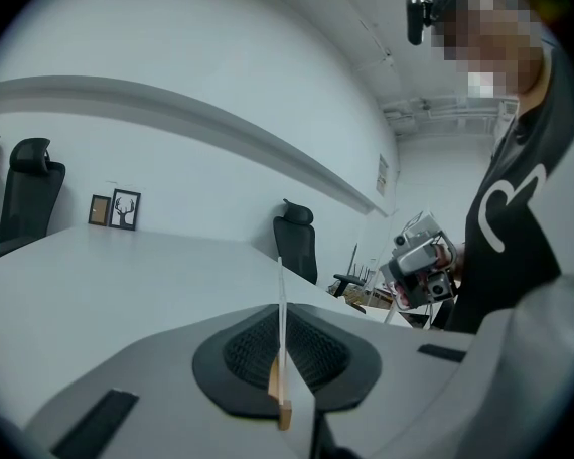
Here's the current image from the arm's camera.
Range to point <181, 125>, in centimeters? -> about 63.1 cm
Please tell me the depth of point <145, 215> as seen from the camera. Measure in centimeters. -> about 61.5 cm
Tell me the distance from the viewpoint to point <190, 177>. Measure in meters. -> about 0.726 m
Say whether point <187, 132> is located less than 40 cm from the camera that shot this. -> no
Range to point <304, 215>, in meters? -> about 1.158 m
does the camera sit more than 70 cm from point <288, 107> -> yes
